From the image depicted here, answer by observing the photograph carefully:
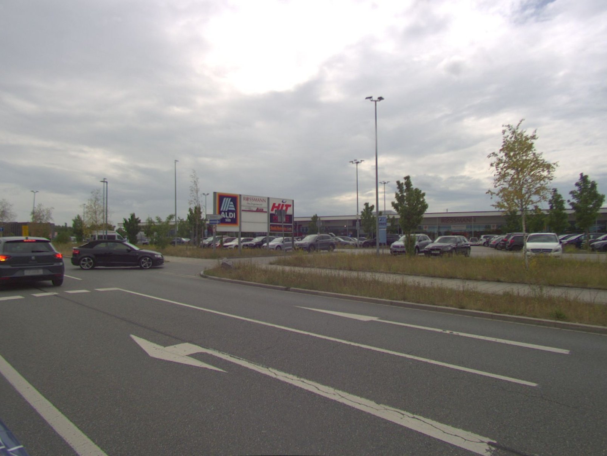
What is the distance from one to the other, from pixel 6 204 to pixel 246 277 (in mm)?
72861

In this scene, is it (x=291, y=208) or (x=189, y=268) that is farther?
(x=291, y=208)

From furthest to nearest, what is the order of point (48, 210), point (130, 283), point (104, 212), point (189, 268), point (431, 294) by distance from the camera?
point (48, 210), point (104, 212), point (189, 268), point (130, 283), point (431, 294)

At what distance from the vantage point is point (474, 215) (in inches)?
2928

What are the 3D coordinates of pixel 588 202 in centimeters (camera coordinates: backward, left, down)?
(-3036, -2197, -190)

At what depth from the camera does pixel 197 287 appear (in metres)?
11.8

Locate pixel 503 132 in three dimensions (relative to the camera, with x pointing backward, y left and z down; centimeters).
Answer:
(-1431, -732, -340)

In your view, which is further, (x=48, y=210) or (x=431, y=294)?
(x=48, y=210)

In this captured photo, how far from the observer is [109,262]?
57.3 feet

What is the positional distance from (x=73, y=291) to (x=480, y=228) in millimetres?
79985

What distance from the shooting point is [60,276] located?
1045 cm

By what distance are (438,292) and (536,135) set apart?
24.0 feet

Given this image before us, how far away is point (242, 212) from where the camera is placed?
94.3 ft

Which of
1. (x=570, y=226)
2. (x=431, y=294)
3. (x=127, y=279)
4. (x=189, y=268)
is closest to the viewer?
(x=431, y=294)

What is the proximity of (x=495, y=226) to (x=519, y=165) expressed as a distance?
228 feet

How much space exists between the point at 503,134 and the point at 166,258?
21816 millimetres

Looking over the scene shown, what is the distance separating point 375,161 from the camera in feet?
84.4

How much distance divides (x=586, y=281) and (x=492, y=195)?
12.4 ft

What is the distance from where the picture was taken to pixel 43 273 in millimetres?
10222

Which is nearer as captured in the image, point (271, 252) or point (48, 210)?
point (271, 252)

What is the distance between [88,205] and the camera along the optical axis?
148ft

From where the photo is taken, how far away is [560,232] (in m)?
38.6

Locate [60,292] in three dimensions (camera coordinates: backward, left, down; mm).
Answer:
(-9799, 6491, 1658)
